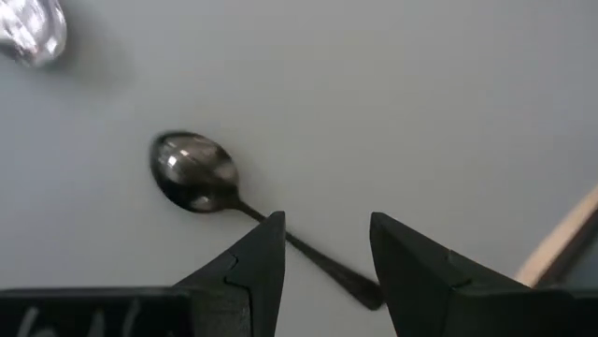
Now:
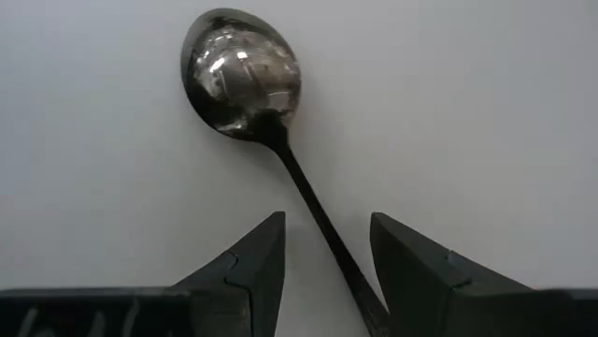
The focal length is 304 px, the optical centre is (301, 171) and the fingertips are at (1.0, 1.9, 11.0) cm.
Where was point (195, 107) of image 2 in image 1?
[169, 196]
